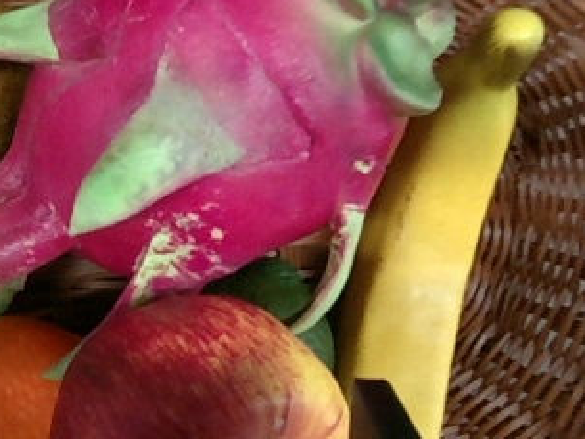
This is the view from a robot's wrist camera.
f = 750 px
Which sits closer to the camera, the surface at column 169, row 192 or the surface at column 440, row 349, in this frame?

Comparing how far the surface at column 169, row 192 and the surface at column 440, row 349 are from the camera, the nearer is the surface at column 169, row 192.

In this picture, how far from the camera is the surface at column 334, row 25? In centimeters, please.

In this image, the depth of the surface at column 334, row 25 is roughly 18.1 centimeters.

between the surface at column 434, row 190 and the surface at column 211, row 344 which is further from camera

For the surface at column 434, row 190 versus the surface at column 211, row 344, the deeper object is the surface at column 434, row 190.

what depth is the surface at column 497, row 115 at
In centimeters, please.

From the look of it, the surface at column 497, row 115 is 24.8 centimeters from the camera.

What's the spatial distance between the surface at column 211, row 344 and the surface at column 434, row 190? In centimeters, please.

The vector from the surface at column 211, row 344 to the surface at column 434, row 190 has a length of 11.2 centimeters.

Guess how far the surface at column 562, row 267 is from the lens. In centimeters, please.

The surface at column 562, row 267 is at a depth of 30.3 centimeters.

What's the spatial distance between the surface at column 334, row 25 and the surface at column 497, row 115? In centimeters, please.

Measured point to point, the surface at column 334, row 25 and the surface at column 497, row 115 are 8.8 centimeters apart.

